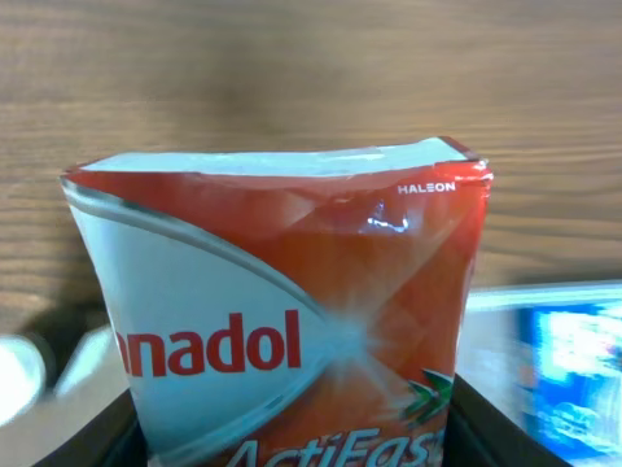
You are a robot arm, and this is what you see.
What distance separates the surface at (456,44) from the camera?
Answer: Around 33 cm.
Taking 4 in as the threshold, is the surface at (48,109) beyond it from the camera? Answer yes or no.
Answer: Yes
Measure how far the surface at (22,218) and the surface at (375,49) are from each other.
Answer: roughly 28 cm
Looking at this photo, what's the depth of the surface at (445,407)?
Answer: About 7 cm.
